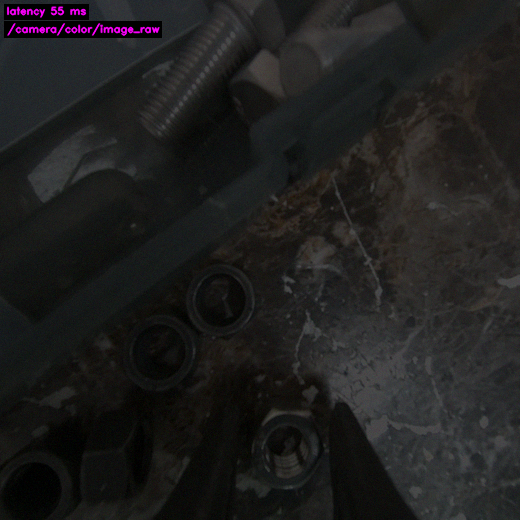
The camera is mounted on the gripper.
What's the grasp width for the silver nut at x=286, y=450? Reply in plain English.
I'd estimate 2.3 centimetres.
